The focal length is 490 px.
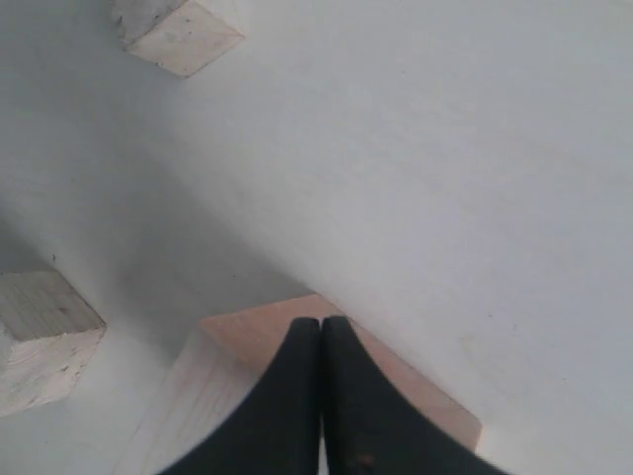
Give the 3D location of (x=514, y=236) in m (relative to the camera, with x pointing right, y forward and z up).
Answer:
(0.072, 0.177, -0.006)

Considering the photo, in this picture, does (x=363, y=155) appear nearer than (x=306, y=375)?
No

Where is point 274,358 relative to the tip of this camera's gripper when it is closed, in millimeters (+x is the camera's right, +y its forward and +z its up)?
(-9, -25, 6)

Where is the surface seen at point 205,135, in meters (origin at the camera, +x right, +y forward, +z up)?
(-0.053, 0.238, 0.041)

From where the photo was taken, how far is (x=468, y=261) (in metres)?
0.183

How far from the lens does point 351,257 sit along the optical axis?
0.203 meters

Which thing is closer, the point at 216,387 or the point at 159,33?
the point at 216,387

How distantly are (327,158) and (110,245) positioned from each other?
0.132 metres

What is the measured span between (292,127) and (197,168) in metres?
0.054

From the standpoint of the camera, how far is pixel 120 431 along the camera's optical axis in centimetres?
25.1

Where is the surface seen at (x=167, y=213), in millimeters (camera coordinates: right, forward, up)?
(-74, 245, 3)

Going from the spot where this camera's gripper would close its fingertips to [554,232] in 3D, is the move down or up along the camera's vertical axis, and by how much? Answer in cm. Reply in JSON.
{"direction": "up", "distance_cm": 2.9}

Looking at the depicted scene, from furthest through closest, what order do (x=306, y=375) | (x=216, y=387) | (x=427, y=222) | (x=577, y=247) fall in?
(x=427, y=222)
(x=577, y=247)
(x=216, y=387)
(x=306, y=375)

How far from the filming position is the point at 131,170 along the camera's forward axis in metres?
0.257

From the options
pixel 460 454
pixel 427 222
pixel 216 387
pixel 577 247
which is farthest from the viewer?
pixel 427 222

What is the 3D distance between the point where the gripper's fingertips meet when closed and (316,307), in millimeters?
72

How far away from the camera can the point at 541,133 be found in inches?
6.89

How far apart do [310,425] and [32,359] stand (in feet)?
0.672

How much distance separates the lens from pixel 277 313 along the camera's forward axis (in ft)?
0.547

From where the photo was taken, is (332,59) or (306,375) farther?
(332,59)

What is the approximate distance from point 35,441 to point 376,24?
286 mm

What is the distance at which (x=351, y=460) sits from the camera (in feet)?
0.205

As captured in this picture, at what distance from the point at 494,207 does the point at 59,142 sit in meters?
0.238

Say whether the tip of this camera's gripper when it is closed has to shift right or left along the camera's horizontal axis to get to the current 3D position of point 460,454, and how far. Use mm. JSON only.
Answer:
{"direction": "right", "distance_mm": 18}

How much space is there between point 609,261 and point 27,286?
26.3cm

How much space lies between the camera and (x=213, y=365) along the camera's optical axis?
13.3 centimetres

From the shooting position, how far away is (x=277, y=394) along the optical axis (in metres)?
0.081
